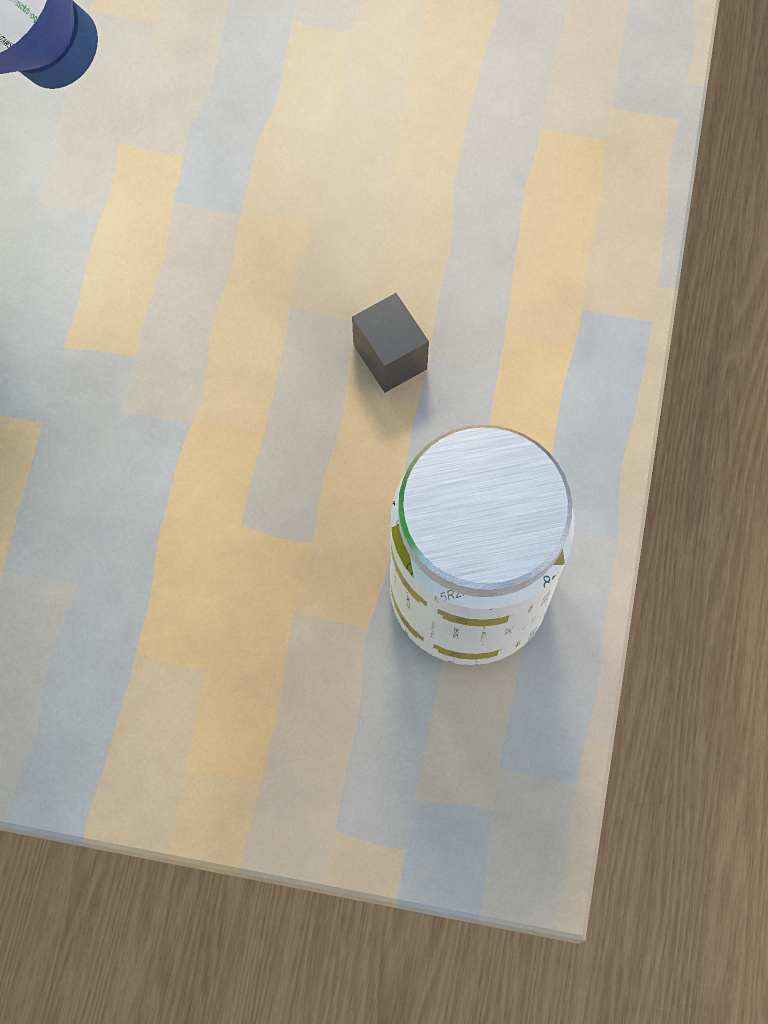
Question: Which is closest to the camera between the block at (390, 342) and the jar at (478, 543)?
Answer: The jar is closest.

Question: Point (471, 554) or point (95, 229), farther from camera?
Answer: Point (95, 229) sits farther back.

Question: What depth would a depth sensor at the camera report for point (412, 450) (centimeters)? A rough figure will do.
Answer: Roughly 72 cm from the viewpoint.

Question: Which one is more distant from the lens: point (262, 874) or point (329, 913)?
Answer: That would be point (329, 913).

